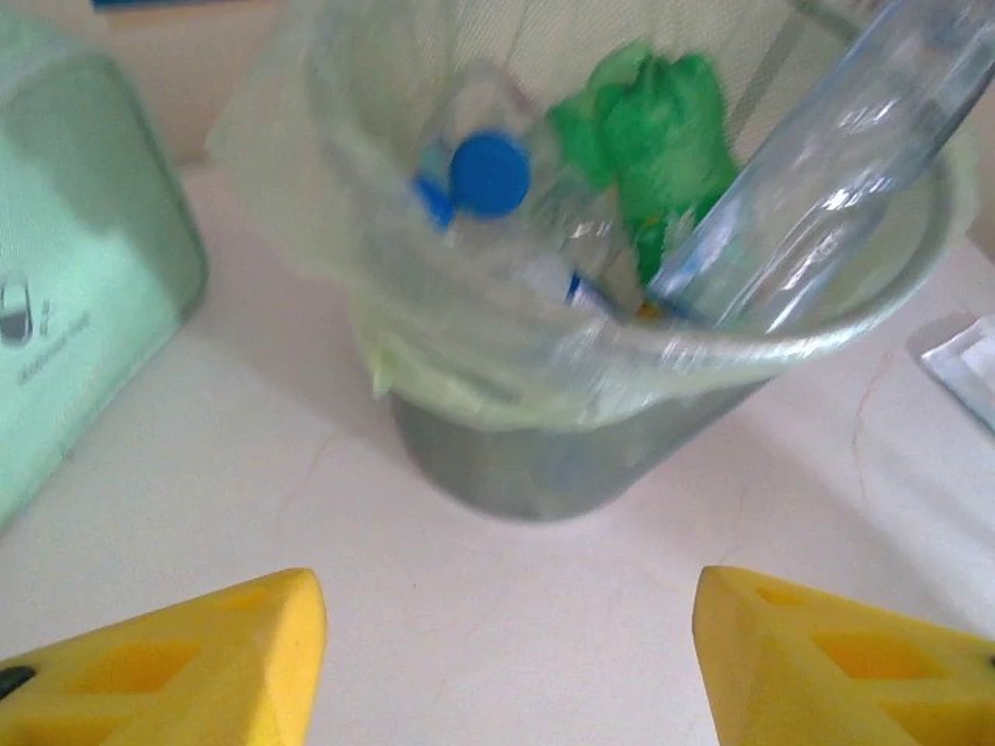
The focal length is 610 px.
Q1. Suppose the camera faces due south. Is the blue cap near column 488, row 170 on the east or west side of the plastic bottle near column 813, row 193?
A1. East

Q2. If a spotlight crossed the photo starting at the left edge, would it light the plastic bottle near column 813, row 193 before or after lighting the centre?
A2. After

